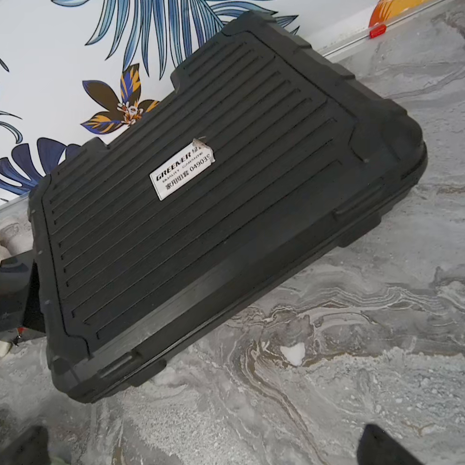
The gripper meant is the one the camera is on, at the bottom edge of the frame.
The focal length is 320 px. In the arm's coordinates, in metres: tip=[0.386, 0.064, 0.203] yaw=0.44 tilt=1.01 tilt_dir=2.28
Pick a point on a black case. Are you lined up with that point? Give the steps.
Black case: pixel (149, 267)
Going straight down, the gripper lands at: (302, 445)
Error right in the image ≈ -0.105 m
Error up in the image ≈ 0.131 m
Image right, in the arm's axes = (cos(yaw), sin(yaw)) = (cos(0.44), sin(0.44)) = (0.905, 0.426)
Image up, in the arm's axes = (-sin(yaw), cos(yaw)) = (-0.426, 0.905)
Move = error right * image right + error up * image up = -0.105 * (0.905, 0.426) + 0.131 * (-0.426, 0.905) = (-0.151, 0.074) m
Goal = tip + move = (0.386, 0.064) + (-0.151, 0.074) = (0.235, 0.138) m
Length of the move = sqrt((-0.151)^2 + 0.074^2) = 0.168 m
Lined up (within 0.02 m)? 0.168 >= 0.02, so no
